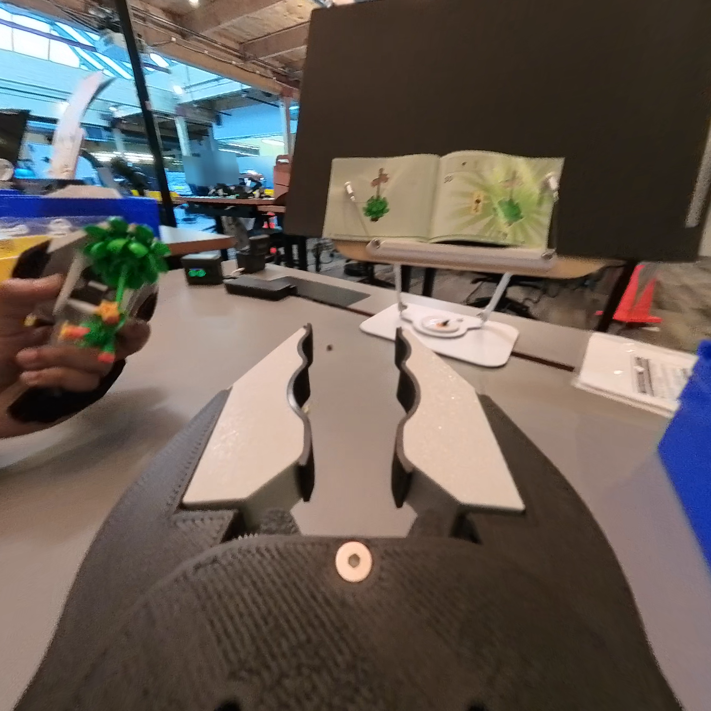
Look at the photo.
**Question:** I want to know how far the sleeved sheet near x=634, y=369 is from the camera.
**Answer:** about 39.7 cm

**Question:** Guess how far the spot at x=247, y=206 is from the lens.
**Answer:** about 246.1 cm

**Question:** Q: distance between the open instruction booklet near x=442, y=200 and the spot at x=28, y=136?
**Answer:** about 773.9 cm

